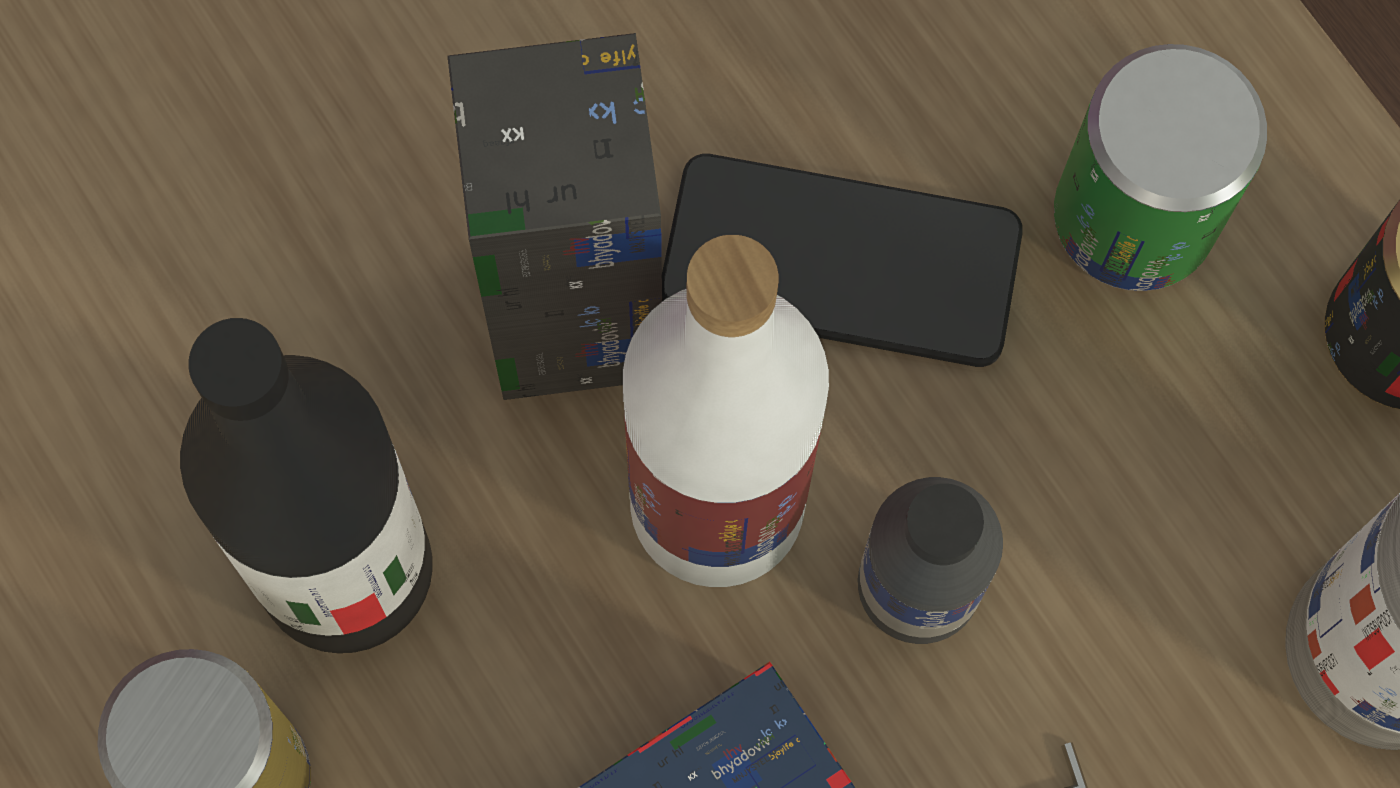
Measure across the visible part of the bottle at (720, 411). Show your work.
Actual span ≈ 7.3 cm
Opposite edges: (624, 411), (824, 411)
Span in the image = 824 − 624 = 200 px
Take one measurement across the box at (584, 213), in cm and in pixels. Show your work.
Actual span ≈ 7.0 cm
Opposite edges: (467, 228), (659, 205)
Span in the image = √((659 − 467)² + (228 − 205)²) = 193 px
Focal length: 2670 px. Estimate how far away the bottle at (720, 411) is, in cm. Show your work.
Depth = focal length × actual span / span in the image = 2670 × 7.3 / 200 = 97.5 cm
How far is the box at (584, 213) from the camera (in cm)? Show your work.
Depth = focal length × actual span / span in the image = 2670 × 7.0 / 193 = 96.8 cm
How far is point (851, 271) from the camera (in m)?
1.18
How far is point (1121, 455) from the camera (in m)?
1.17
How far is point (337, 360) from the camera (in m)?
1.18
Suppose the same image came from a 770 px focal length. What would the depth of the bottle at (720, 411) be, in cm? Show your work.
Depth = focal length × actual span / span in the image = 770 × 7.3 / 200 = 28.1 cm
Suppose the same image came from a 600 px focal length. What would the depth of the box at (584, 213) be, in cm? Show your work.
Depth = focal length × actual span / span in the image = 600 × 7.0 / 193 = 21.8 cm
